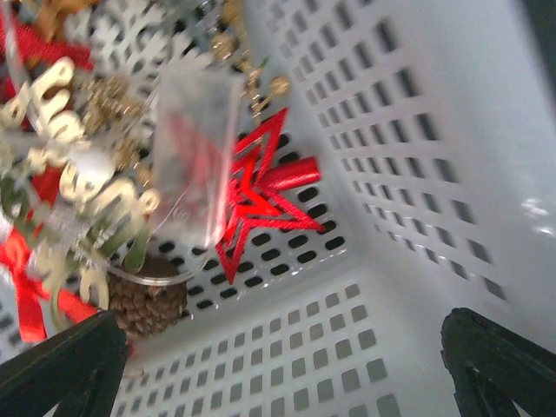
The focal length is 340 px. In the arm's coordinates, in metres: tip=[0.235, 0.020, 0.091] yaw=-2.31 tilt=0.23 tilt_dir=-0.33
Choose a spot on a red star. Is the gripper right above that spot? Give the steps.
Red star: pixel (257, 206)
Where the gripper would land: (297, 234)
Error right in the image ≈ -0.020 m
Error up in the image ≈ 0.017 m
Image right, in the arm's axes = (cos(yaw), sin(yaw)) = (cos(-2.31), sin(-2.31)) = (-0.674, -0.739)
Image up, in the arm's axes = (-sin(yaw), cos(yaw)) = (0.739, -0.674)
Move = error right × image right + error up × image up = -0.020 × (-0.674, -0.739) + 0.017 × (0.739, -0.674) = (0.026, 0.003) m
Goal = tip + move = (0.235, 0.020) + (0.026, 0.003) = (0.261, 0.023) m
Length of the move = √(0.026² + 0.003²) = 0.026 m
Lined up (within 0.02 m)? 0.026 ≥ 0.02, so no
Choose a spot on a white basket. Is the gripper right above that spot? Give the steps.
White basket: pixel (393, 273)
Where the gripper would land: (297, 234)
Error right in the image ≈ 0.049 m
Error up in the image ≈ -0.018 m
Image right, in the arm's axes = (cos(yaw), sin(yaw)) = (cos(-2.31), sin(-2.31)) = (-0.674, -0.739)
Image up, in the arm's axes = (-sin(yaw), cos(yaw)) = (0.739, -0.674)
Move = error right × image right + error up × image up = 0.049 × (-0.674, -0.739) + (-0.018) × (0.739, -0.674) = (-0.046, -0.024) m
Goal = tip + move = (0.235, 0.020) + (-0.046, -0.024) = (0.189, -0.004) m
Length of the move = √((-0.046)² + (-0.024)²) = 0.052 m
Lined up (within 0.02 m)? 0.052 ≥ 0.02, so no
